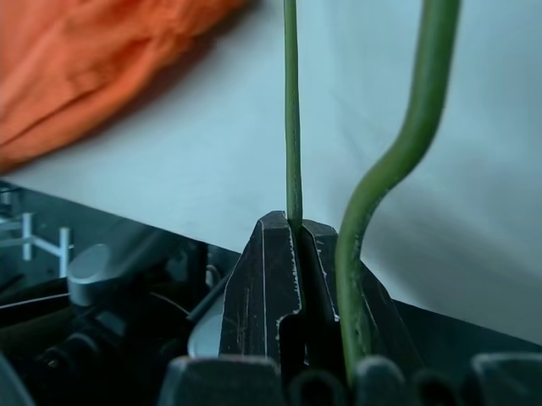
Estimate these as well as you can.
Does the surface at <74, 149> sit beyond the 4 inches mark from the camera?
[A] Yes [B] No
A
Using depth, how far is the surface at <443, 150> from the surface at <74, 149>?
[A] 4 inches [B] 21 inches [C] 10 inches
C
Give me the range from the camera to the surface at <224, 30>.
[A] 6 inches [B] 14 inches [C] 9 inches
A
